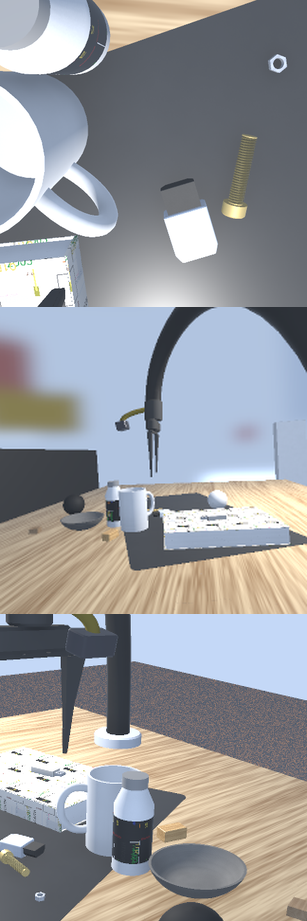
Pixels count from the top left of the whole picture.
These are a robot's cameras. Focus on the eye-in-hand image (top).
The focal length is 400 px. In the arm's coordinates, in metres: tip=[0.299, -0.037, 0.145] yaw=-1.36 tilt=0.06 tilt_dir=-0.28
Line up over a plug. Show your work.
Plug: at (188, 221)
Going straight down, the gripper lands at: (182, 200)
Offset right in the picture: about 0.003 m
Offset up in the picture: about -0.013 m
Picture right, in the arm's axes = (cos(yaw), sin(yaw)) = (cos(-1.36), sin(-1.36)) = (0.209, -0.978)
Picture up, in the arm's axes = (-sin(yaw), cos(yaw)) = (0.978, 0.209)
Move = offset right * picture right + offset up * picture up = 0.003 * (0.209, -0.978) + (-0.013) * (0.978, 0.209) = (-0.012, -0.006) m
Target = tip + move = (0.299, -0.037) + (-0.012, -0.006) = (0.287, -0.043) m
Length of the move = sqrt((-0.012)^2 + (-0.006)^2) = 0.013 m
Lined up before the move (within 0.02 m)? 0.013 < 0.02, so yes
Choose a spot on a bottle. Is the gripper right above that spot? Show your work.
Bottle: at (34, 33)
Going straight down, the gripper lands at: (182, 200)
Offset right in the picture: about -0.056 m
Offset up in the picture: about 0.089 m
Picture right, in the arm's axes = (cos(yaw), sin(yaw)) = (cos(-1.36), sin(-1.36)) = (0.209, -0.978)
Picture up, in the arm's axes = (-sin(yaw), cos(yaw)) = (0.978, 0.209)
Move = offset right * picture right + offset up * picture up = -0.056 * (0.209, -0.978) + 0.089 * (0.978, 0.209) = (0.075, 0.073) m
Target = tip + move = (0.299, -0.037) + (0.075, 0.073) = (0.374, 0.036) m
Length of the move = sqrt(0.075^2 + 0.073^2) = 0.105 m
Lined up (within 0.02 m)? 0.105 >= 0.02, so no
